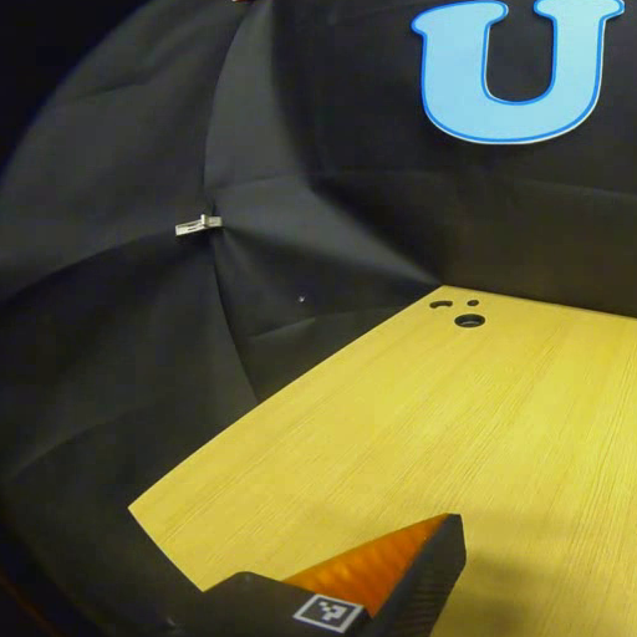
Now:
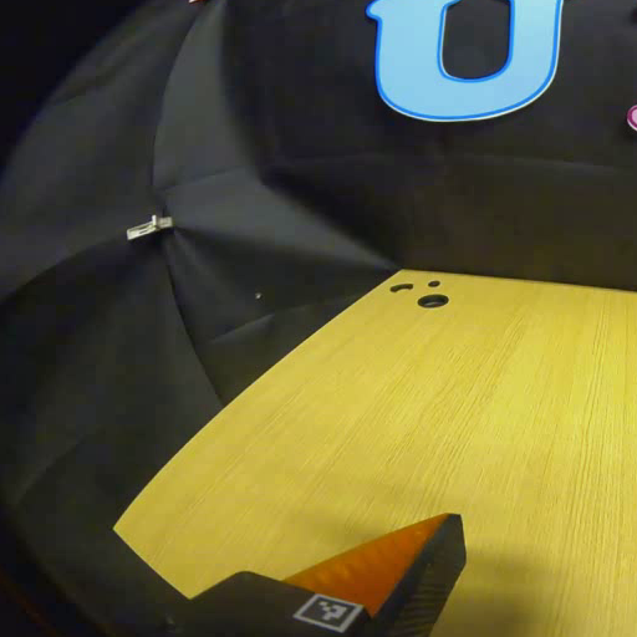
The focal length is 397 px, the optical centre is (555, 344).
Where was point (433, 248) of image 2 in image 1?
[474, 267]
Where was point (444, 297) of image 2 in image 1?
[481, 318]
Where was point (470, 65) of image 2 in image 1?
[513, 86]
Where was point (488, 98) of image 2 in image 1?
[531, 122]
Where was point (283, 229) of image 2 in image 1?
[329, 238]
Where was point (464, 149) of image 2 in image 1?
[509, 173]
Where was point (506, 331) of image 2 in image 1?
[538, 356]
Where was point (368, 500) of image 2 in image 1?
[381, 510]
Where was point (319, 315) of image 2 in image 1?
[359, 323]
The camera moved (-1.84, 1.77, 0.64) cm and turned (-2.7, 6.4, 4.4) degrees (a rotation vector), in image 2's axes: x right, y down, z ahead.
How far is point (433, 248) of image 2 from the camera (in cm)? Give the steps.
Same point in image 1: (474, 267)
Lens distortion: too large to triangulate
Depth by eye ≈ 66.4 cm
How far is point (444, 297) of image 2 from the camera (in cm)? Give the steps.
Same point in image 1: (481, 318)
Lens distortion: too large to triangulate
Depth by eye ≈ 65.3 cm
